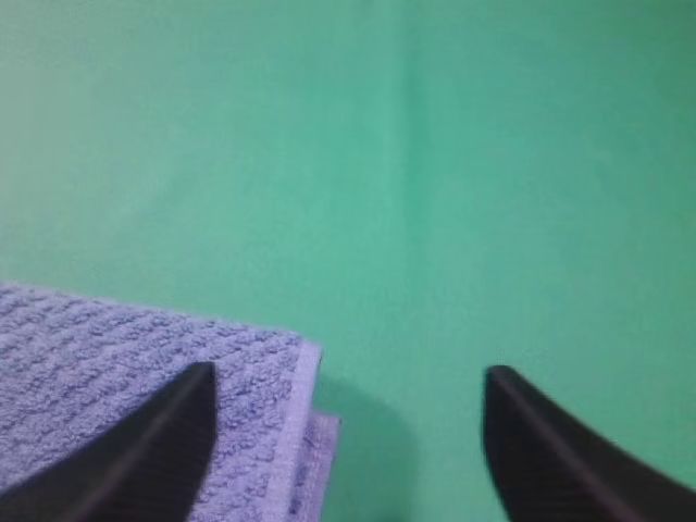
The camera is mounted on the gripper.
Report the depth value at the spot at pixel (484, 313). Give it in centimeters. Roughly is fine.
22 centimeters
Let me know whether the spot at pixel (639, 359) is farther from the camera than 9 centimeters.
yes
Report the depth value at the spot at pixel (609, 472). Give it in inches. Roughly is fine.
3 inches
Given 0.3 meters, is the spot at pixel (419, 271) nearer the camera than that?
yes
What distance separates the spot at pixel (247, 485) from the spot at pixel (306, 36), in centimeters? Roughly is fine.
22 centimeters
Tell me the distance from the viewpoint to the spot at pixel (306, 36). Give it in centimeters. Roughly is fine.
28 centimeters
